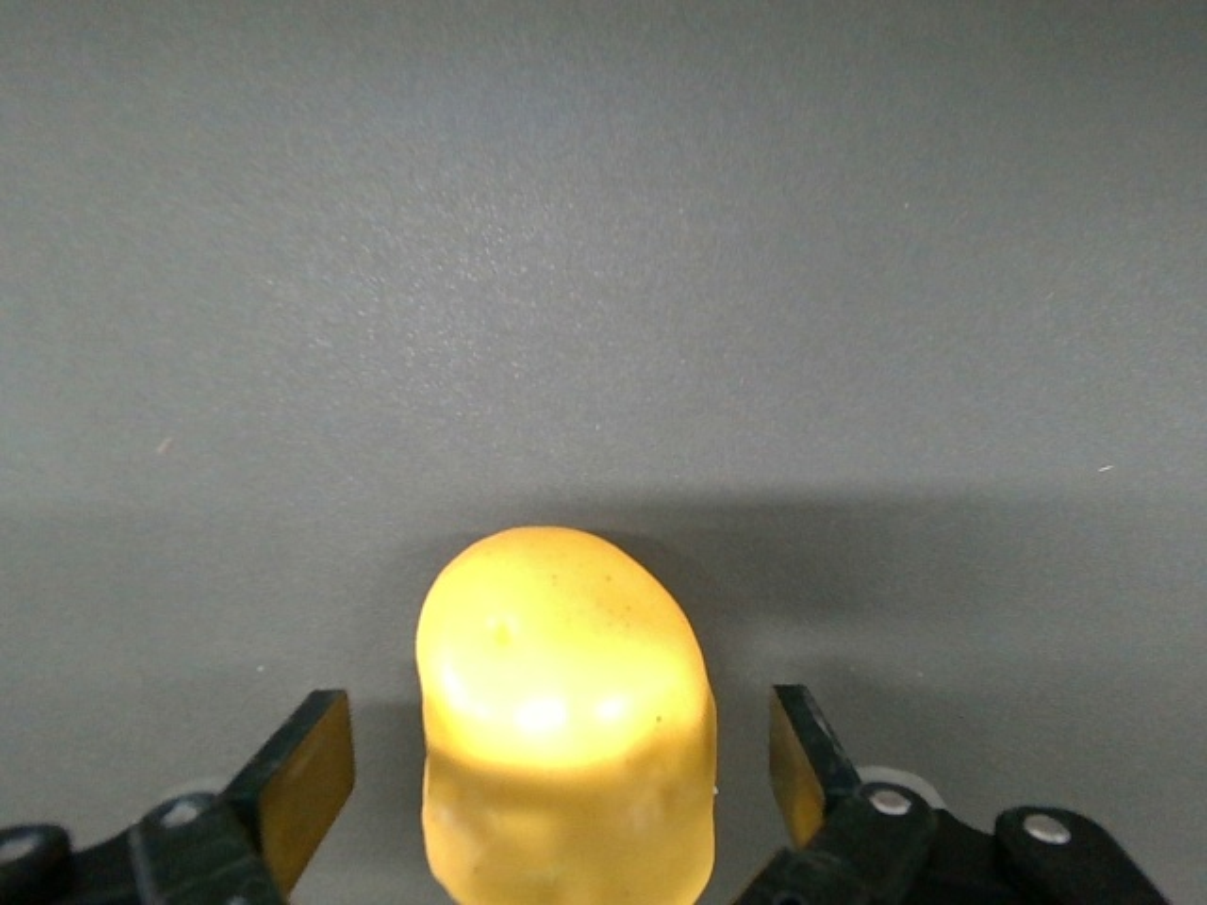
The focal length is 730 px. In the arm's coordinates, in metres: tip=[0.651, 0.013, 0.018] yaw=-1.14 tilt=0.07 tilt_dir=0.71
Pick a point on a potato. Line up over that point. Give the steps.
Potato: at (562, 700)
Where the gripper would land: (563, 736)
Error right in the image ≈ 0.002 m
Error up in the image ≈ 0.017 m
Image right, in the arm's axes = (cos(yaw), sin(yaw)) = (cos(-1.14), sin(-1.14)) = (0.418, -0.909)
Image up, in the arm's axes = (-sin(yaw), cos(yaw)) = (0.909, 0.418)
Move = error right · image right + error up · image up = 0.002 · (0.418, -0.909) + 0.017 · (0.909, 0.418) = (0.016, 0.005) m
New position = tip + move = (0.651, 0.013) + (0.016, 0.005) = (0.667, 0.018) m
Length of the move = √(0.016² + 0.005²) = 0.017 m
Lined up before moving (within 0.02 m)? 0.017 < 0.02, so yes
